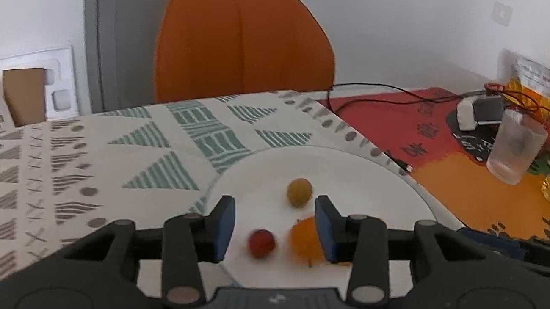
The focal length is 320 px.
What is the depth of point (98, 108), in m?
1.478
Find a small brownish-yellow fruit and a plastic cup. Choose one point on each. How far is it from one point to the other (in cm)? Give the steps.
Small brownish-yellow fruit: pixel (299, 192), depth: about 29.6 cm
Plastic cup: pixel (520, 138), depth: about 37.6 cm
Gap across the image: about 35.2 cm
Depth gap = 37.6 - 29.6 = 8.0 cm
Straight-line distance = sqrt(gap across the image^2 + depth gap^2) = sqrt(35.2^2 + 8.0^2) = 36.1 cm
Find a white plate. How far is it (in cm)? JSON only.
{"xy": [360, 186], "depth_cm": 31.7}
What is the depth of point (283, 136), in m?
0.423
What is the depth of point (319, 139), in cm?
43.3
